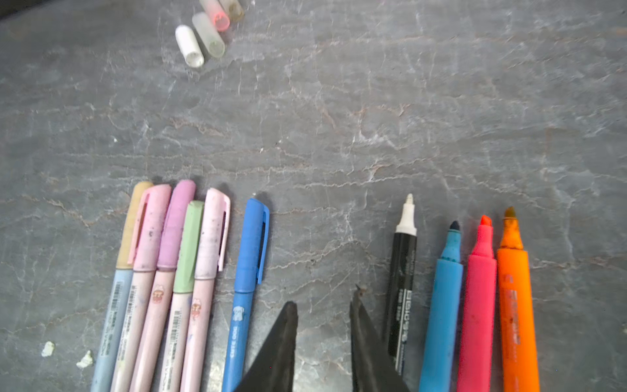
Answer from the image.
Need the left-right offset of the blue capped pen at x=250, y=244 wrt the fingertips. (in meters)
left 0.047
would 0.1 m of forward travel leave the gripper short of the blue capped pen at x=250, y=244
No
